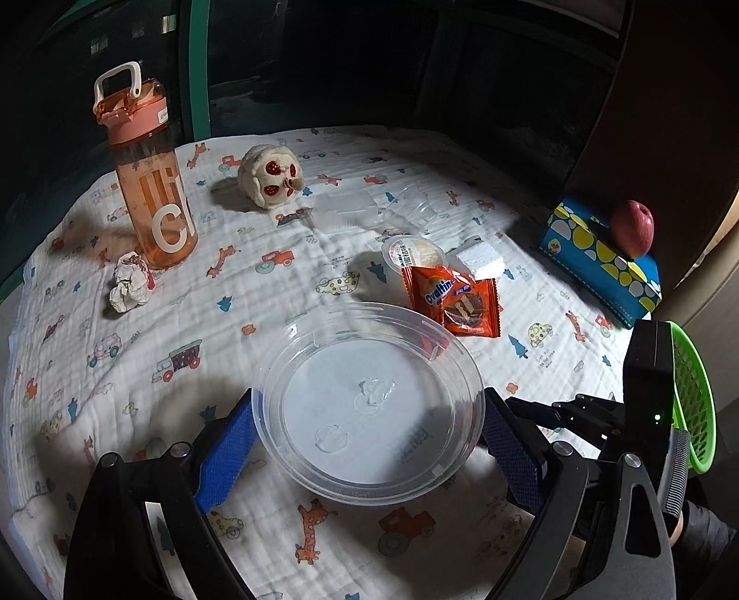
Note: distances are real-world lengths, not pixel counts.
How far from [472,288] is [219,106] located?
514 millimetres

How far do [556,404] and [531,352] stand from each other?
0.302ft

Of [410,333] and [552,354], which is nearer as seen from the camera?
[410,333]

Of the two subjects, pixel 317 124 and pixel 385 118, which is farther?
pixel 385 118

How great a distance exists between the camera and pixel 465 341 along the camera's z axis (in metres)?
0.267

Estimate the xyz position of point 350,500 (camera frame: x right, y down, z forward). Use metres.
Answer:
(-0.007, 0.069, 0.089)

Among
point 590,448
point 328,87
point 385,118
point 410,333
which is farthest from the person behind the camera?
point 385,118

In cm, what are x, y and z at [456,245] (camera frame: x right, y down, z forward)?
(11.6, -9.0, 35.6)

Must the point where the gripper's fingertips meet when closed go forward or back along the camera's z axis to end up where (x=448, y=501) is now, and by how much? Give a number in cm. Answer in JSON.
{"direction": "forward", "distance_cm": 4.4}

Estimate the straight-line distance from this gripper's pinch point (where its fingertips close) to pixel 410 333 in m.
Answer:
0.032

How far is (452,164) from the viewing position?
551mm

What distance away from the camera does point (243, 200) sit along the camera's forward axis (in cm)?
36.1

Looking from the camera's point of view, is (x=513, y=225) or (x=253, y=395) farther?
(x=513, y=225)

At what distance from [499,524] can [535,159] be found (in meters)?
0.735

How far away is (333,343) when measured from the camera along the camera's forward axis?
13.0 centimetres

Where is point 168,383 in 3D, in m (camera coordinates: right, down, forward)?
(-0.172, 0.060, 0.196)

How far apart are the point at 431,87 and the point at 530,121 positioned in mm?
289

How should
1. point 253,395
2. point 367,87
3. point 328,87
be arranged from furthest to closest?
point 367,87 → point 328,87 → point 253,395

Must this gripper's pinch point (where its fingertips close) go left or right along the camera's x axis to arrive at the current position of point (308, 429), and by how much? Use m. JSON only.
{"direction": "left", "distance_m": 0.024}

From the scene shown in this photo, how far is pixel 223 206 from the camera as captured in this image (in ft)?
1.146

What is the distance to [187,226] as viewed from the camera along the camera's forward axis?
261mm

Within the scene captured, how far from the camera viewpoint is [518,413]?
206mm

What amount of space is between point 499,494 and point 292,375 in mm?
192

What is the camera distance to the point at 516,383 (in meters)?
0.245

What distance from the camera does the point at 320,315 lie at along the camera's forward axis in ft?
0.438

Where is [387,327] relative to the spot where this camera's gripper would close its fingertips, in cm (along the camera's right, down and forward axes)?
(0.9, -2.8, 0.4)

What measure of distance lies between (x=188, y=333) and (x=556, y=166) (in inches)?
30.39
